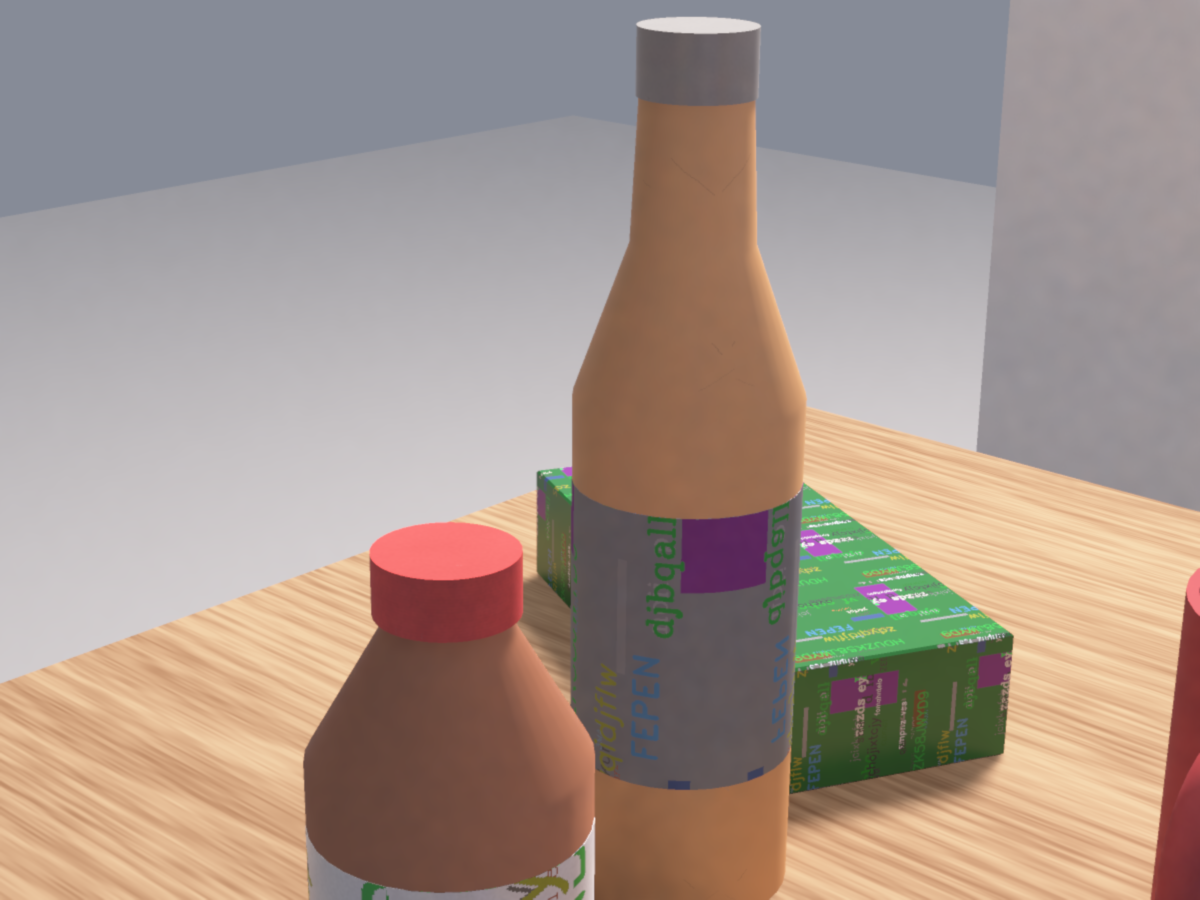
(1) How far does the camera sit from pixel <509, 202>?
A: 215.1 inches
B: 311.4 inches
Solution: A
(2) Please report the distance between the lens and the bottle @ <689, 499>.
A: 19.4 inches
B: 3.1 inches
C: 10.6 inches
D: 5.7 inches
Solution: A
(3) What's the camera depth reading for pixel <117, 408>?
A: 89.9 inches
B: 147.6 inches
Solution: B
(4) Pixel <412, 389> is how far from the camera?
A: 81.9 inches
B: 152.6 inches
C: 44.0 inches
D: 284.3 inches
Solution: B
